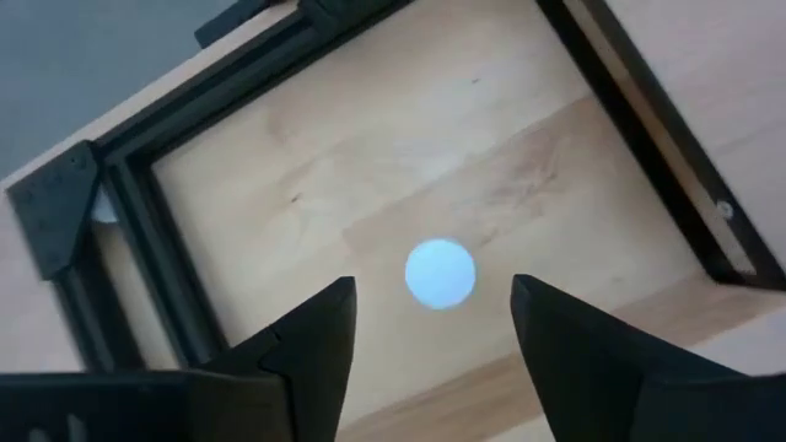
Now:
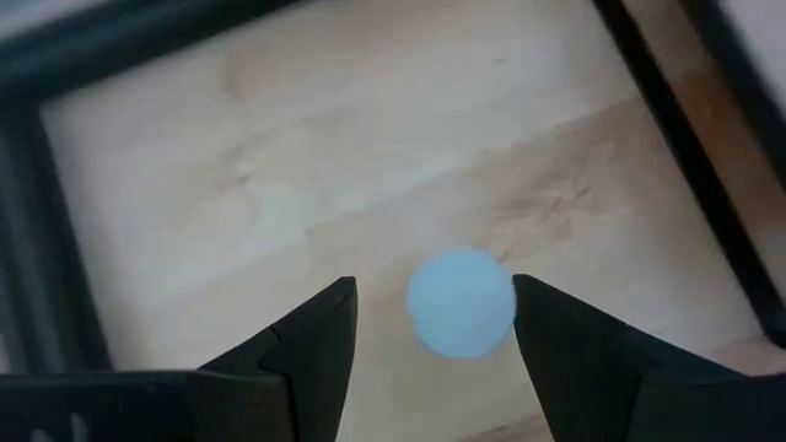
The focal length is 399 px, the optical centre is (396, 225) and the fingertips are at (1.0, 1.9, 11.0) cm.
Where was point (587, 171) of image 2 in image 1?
[552, 161]
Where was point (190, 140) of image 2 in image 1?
[254, 174]
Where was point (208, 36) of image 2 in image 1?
[255, 97]
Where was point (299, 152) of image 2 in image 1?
[331, 173]
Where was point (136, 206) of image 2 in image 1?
[224, 225]
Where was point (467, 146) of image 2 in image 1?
[456, 151]
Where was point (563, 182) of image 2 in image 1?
[533, 172]
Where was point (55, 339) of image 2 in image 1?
[190, 322]
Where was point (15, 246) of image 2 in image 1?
[156, 261]
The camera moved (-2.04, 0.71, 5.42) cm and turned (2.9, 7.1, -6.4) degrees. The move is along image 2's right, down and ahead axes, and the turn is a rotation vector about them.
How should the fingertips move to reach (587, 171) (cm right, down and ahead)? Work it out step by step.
Match in image 1: (552, 161)
Lens distortion: small
With the camera's turn undone = (552, 161) rotated by (-2.9, -7.1, 6.4) degrees = (501, 198)
Parallax in x = 501 - 587 = -86 px
Pixels from centre = 501 - 396 = 105 px
Depth = (focal length * move right - pixels from centre * move ahead) / parallax = (399 * (-2.04) - 105 * 5.42) / (-86) = (-813.96 - 569.1) / (-86) = -1383.06 / (-86) = 16.1 cm
Right of the camera = (x - centre x) * depth / focal length = (587 - 396) * 16.1 / 399 = 7.7 cm
Down from the camera = (y - centre y) * depth / focal length = (171 - 225) * 16.1 / 399 = -2.2 cm
From the fingertips = (right, down, depth) - fingertips = (7.7, -2.2, 16.1) - (1.0, 1.9, 11.0) = (6.7, -4.1, 5.1) cm
Is that point where the fingertips would close? no
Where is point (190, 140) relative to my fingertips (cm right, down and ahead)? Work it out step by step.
Match in image 1: (254, 174)
Lens distortion: small
With the camera's turn undone = (254, 174) rotated by (-2.9, -7.1, 6.4) degrees = (203, 173)
Parallax in y = 173 - 140 = 33 px
Pixels from centre = 173 - 225 = -52 px
Depth = (focal length * move down - pixels from centre * move ahead) / parallax = (399 * 0.71 - (-52) * 5.42) / 33 = (283.29 - (-281.84)) / 33 = 565.13 / 33 = 17.1 cm
Right of the camera = (x - centre x) * depth / focal length = (190 - 396) * 17.1 / 399 = -8.8 cm
Down from the camera = (y - centre y) * depth / focal length = (140 - 225) * 17.1 / 399 = -3.6 cm
From the fingertips = (right, down, depth) - fingertips = (-8.8, -3.6, 17.1) - (1.0, 1.9, 11.0) = (-9.8, -5.5, 6.1) cm
Is that point where the fingertips would close? no
